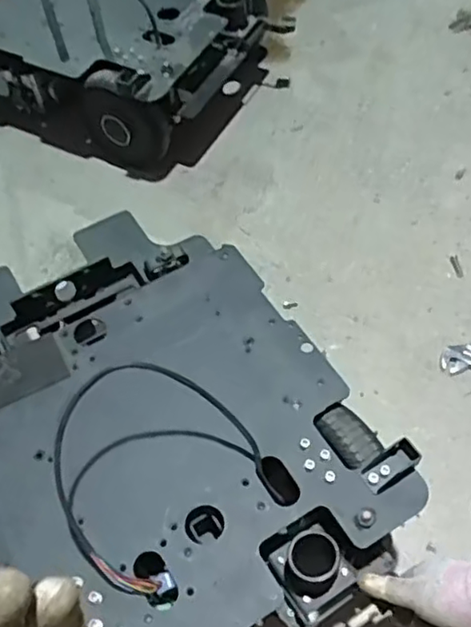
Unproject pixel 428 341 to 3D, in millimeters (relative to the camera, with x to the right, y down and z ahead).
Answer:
(283, 42, 917)

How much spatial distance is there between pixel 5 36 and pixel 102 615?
0.92 m

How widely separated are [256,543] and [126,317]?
31.1 centimetres

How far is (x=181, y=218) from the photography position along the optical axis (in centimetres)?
107.2

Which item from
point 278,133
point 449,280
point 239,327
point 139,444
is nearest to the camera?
point 139,444

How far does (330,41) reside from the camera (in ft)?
4.28

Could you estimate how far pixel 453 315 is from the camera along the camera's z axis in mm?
938

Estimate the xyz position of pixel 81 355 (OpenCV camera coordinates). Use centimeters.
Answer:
(-17.8, 5.0, 74.1)

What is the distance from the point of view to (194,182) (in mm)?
1123

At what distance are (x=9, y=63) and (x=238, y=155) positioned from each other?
401mm

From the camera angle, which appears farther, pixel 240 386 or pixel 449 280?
pixel 449 280

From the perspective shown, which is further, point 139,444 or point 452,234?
point 452,234

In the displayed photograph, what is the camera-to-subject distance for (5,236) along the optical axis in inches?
41.97

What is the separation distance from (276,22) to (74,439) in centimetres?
79.2

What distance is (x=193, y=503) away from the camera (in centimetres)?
63.5

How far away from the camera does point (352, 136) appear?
1.14m

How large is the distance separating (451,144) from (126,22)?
57.5cm

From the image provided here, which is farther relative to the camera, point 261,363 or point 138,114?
point 138,114

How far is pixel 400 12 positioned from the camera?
1.37 meters

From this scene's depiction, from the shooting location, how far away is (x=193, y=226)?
3.484ft

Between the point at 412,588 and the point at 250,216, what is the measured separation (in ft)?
2.22

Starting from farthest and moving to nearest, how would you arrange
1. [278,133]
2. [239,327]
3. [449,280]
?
[278,133] → [449,280] → [239,327]

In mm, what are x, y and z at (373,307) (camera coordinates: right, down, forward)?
(211, -9, 959)
